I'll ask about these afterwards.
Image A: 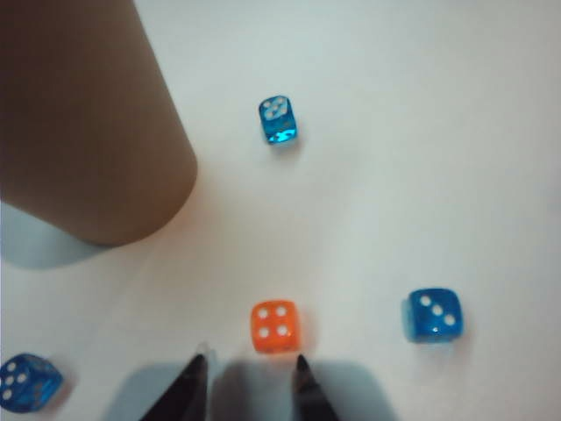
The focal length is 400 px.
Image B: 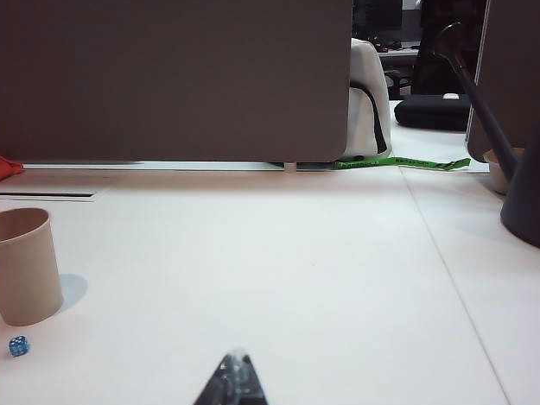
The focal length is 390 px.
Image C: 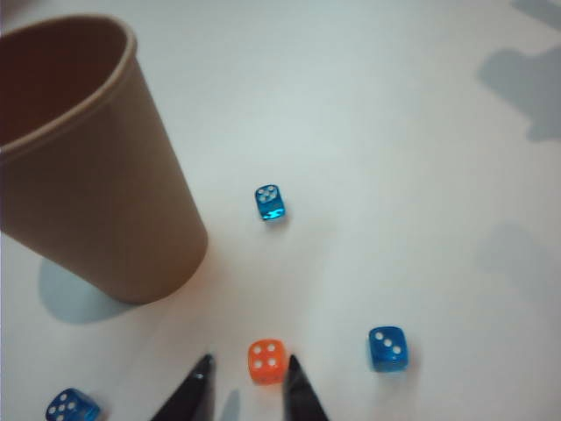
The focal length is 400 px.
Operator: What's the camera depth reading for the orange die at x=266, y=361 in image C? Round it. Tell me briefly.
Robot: 13 cm.
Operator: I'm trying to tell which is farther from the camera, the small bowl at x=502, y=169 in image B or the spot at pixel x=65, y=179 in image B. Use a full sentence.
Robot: The spot at pixel x=65, y=179 in image B is further away.
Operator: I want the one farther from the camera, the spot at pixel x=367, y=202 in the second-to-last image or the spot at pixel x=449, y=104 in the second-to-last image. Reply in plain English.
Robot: The spot at pixel x=449, y=104 in the second-to-last image, I'd say.
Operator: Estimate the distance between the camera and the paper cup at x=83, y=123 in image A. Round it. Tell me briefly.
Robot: I'd say 9 cm.
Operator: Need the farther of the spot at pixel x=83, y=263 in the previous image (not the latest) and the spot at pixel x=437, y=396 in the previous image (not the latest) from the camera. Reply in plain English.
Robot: The spot at pixel x=83, y=263 in the previous image (not the latest).
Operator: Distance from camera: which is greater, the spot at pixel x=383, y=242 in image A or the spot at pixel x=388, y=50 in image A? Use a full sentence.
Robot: The spot at pixel x=388, y=50 in image A is the more distant one.
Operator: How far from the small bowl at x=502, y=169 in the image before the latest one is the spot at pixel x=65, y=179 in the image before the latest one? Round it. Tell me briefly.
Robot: That's roughly 73 cm.
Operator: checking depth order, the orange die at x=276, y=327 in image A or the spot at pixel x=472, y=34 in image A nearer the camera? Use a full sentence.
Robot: The orange die at x=276, y=327 in image A is nearer the lens.
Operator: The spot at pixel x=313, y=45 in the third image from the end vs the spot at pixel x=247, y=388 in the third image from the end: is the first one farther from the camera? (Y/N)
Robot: Y.
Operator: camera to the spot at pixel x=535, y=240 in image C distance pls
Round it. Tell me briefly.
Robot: Roughly 16 cm from the viewpoint.
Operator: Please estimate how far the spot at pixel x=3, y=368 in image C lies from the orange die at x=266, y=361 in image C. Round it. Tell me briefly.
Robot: That's roughly 11 cm.
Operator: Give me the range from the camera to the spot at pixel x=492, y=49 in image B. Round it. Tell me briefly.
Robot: Depth: 59 cm.
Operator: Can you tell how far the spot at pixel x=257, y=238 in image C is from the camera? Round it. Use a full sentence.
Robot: The spot at pixel x=257, y=238 in image C sits about 18 cm away.
